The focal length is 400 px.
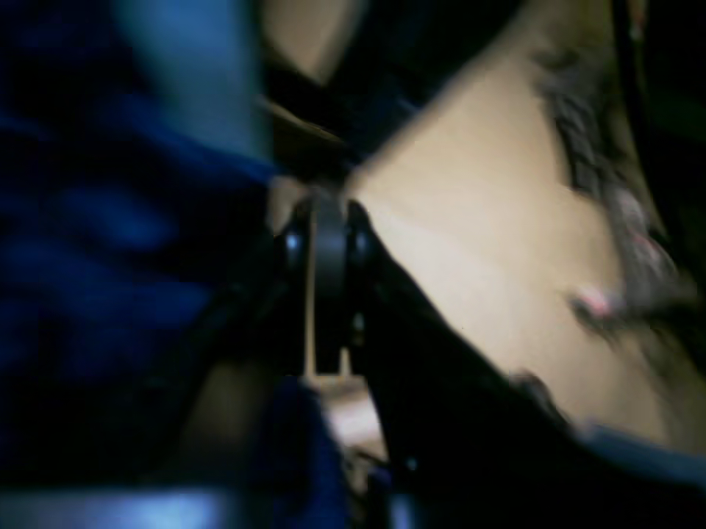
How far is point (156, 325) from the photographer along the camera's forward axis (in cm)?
16.0

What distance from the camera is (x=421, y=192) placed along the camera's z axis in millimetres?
1335

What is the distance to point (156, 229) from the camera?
0.553ft

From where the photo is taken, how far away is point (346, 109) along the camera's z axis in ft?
3.56

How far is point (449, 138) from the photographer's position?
1.47m

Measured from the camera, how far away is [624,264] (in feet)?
5.87

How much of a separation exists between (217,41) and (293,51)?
107.5 cm

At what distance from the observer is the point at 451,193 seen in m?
1.40

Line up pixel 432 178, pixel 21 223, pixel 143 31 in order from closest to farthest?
pixel 21 223, pixel 143 31, pixel 432 178

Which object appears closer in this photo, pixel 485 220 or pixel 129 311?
pixel 129 311

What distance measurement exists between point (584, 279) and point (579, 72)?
105.0cm

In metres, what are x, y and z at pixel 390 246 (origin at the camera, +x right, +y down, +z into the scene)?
(0.109, -0.054, 1.219)

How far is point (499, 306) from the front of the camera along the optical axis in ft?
4.51

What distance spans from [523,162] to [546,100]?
37.5 centimetres

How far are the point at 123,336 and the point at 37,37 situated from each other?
13.4cm

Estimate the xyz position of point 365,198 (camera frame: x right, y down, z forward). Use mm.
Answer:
(36, -200, 1222)

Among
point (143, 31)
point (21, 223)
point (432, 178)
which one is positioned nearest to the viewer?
point (21, 223)

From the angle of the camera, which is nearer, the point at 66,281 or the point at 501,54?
the point at 66,281

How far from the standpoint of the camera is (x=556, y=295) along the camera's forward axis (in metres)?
1.53

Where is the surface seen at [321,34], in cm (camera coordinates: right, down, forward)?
(-9.9, -71.2, 123.4)

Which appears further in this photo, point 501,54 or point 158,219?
point 501,54

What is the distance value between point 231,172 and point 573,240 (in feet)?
5.78

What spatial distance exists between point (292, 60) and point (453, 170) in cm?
65.3
